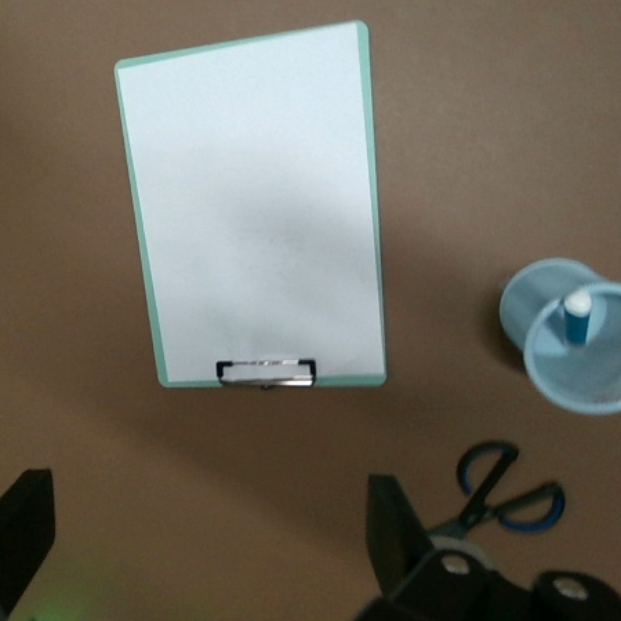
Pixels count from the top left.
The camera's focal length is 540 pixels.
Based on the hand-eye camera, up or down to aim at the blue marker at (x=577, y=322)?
up
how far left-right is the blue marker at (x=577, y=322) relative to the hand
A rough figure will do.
right 9in
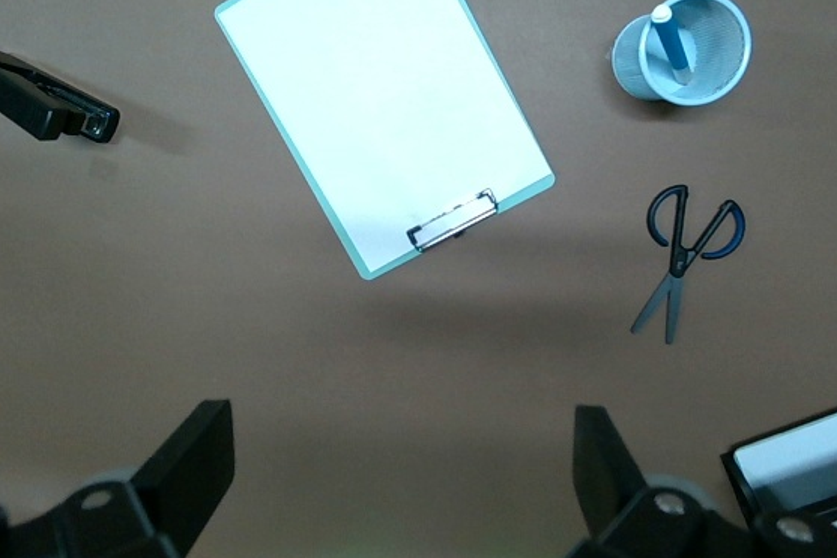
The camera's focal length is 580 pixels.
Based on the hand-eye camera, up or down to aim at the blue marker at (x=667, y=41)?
up
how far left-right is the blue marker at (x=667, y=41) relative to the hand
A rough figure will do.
right 8in
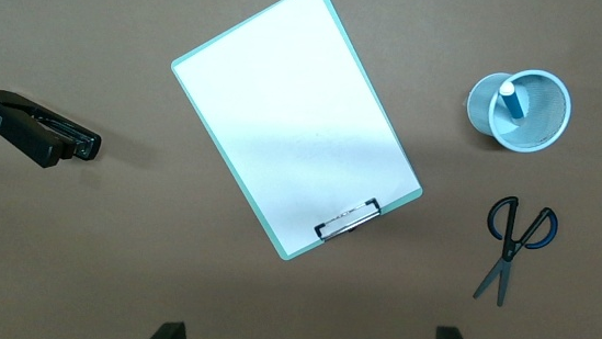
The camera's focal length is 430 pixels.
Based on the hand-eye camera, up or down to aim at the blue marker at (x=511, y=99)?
up
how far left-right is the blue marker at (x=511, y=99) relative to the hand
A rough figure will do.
right 8in
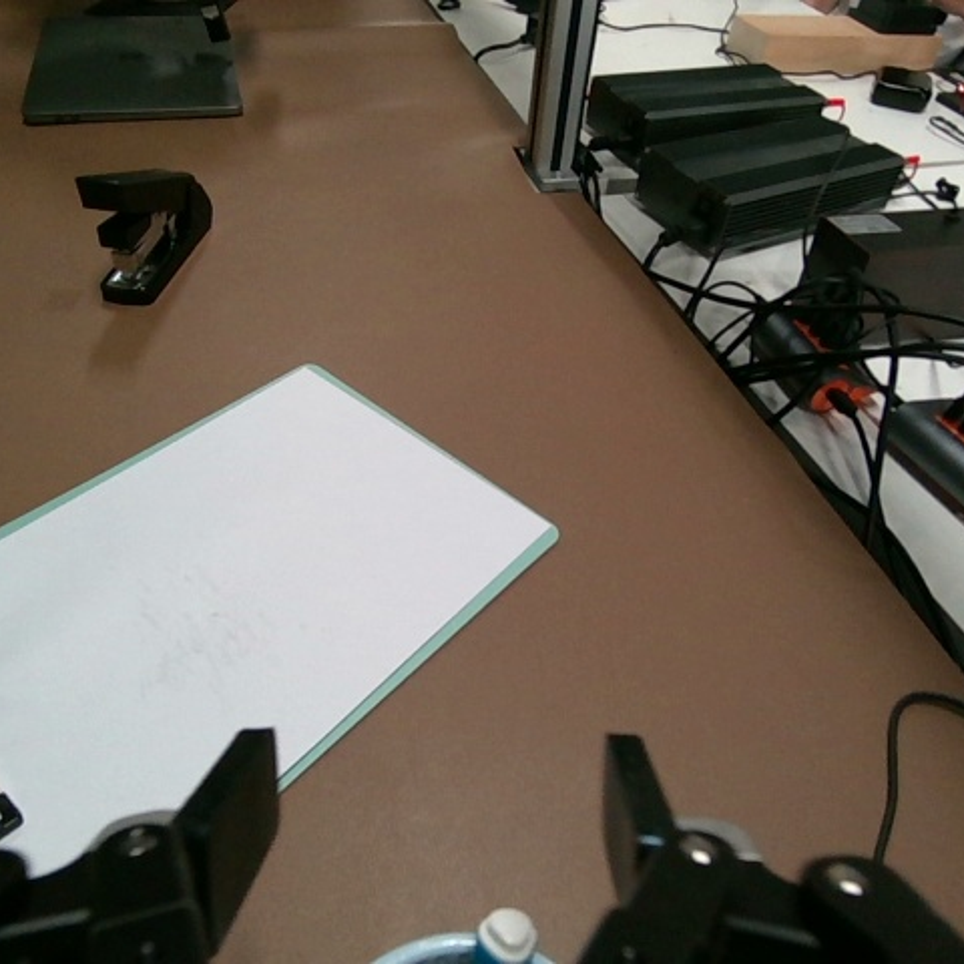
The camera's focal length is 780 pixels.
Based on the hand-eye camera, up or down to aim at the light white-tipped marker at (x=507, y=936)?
down
